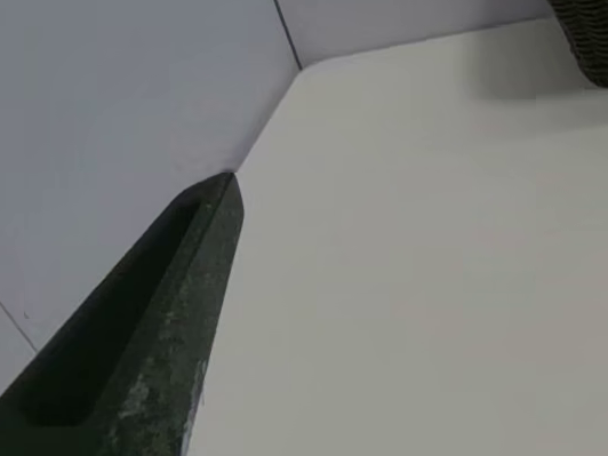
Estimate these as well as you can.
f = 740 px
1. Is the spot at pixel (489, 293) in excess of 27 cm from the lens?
yes
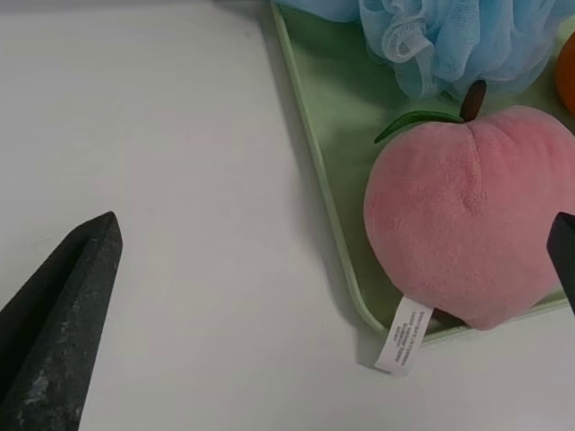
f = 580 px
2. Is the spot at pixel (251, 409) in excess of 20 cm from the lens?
yes
